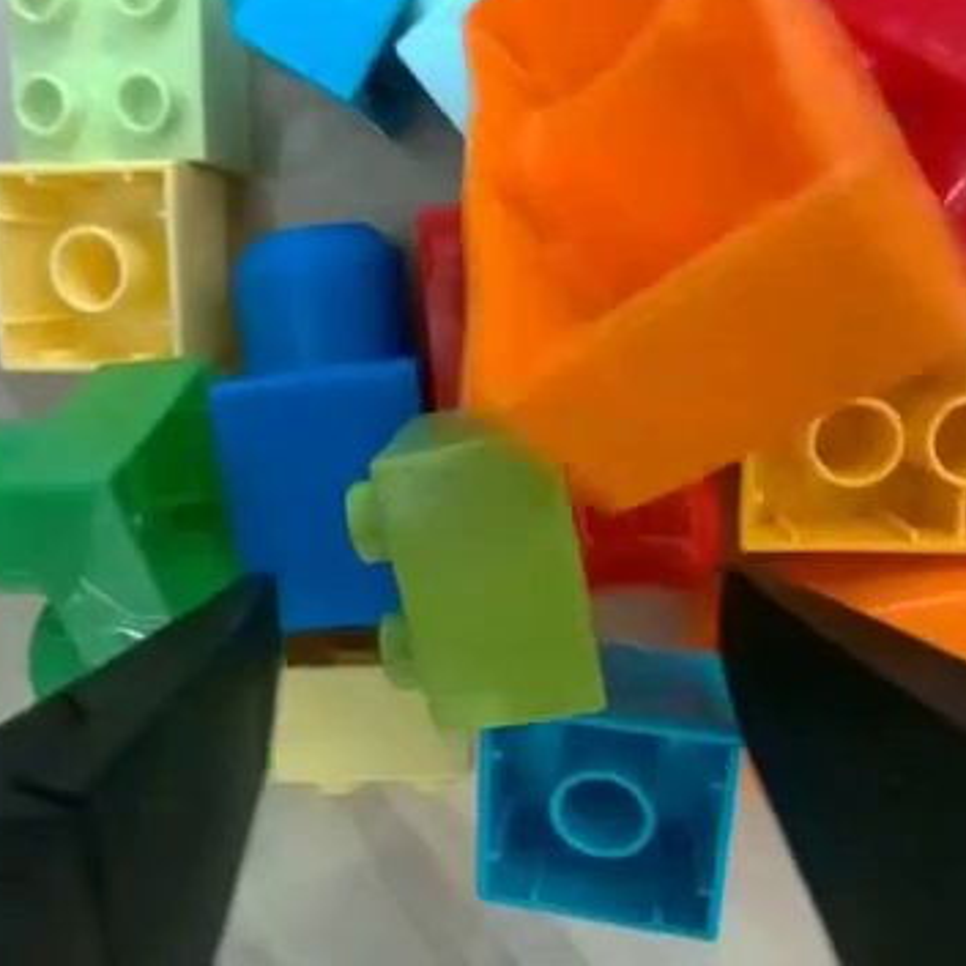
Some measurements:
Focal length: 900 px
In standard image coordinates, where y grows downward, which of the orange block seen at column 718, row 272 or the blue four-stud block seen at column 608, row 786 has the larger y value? the blue four-stud block
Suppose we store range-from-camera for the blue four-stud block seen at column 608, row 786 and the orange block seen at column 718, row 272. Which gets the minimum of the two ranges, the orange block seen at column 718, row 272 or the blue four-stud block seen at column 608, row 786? the orange block
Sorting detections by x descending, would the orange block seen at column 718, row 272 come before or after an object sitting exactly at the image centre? before
